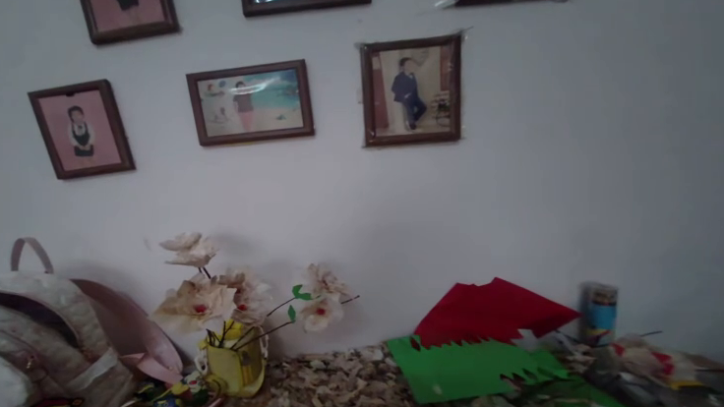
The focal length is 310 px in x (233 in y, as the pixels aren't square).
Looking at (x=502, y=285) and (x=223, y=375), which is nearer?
(x=223, y=375)

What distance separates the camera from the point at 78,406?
1.019ft

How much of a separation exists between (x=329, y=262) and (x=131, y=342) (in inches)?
17.64

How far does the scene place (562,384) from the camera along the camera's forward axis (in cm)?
46.6

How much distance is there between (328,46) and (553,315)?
2.421 ft

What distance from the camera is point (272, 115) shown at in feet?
1.750

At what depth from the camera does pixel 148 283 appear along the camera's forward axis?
53.0 centimetres

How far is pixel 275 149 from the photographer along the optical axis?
542 mm

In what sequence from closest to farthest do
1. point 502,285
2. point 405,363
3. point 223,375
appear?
point 223,375
point 405,363
point 502,285

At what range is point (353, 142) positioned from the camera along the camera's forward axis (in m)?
0.557

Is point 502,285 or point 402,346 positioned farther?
point 502,285

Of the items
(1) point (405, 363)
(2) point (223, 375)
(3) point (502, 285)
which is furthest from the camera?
(3) point (502, 285)

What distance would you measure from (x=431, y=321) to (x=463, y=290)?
0.097 meters

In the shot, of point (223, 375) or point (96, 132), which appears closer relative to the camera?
point (223, 375)

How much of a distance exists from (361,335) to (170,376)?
376mm

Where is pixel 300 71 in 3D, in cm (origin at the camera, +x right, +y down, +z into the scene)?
(-10.6, -28.5, 54.3)

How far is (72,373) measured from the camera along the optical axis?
0.334 metres

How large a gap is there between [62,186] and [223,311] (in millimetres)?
530

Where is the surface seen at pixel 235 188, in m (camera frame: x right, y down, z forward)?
(-0.230, -0.037, 0.536)

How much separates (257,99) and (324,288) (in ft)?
1.399

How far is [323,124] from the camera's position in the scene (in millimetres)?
550

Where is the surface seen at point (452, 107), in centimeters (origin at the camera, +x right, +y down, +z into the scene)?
(13.8, -20.0, 56.9)

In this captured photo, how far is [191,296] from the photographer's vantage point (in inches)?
11.55
